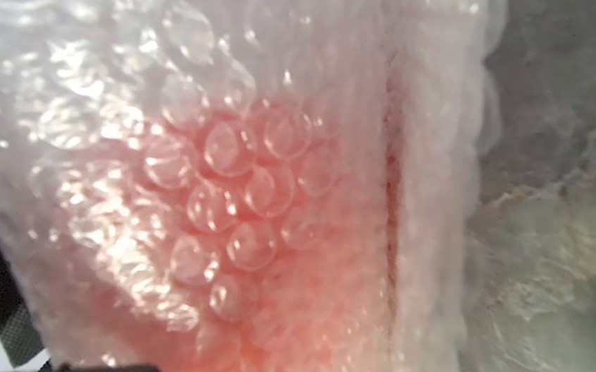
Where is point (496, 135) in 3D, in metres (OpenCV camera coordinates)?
(0.045, -0.011, 0.104)

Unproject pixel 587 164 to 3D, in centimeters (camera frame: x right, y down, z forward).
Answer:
(5.6, -0.4, 8.8)

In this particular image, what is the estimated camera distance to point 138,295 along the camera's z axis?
96 millimetres

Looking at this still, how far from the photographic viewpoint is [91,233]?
0.090m

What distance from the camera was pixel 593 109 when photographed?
0.275 feet

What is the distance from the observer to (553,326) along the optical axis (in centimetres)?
10.5

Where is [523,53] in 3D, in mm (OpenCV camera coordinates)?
(46, -26, 93)

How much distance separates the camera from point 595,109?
8.4 cm

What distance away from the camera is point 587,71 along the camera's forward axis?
0.083m

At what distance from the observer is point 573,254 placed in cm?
9.6

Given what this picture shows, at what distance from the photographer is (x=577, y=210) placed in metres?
0.092

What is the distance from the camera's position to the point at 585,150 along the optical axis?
8.7 centimetres
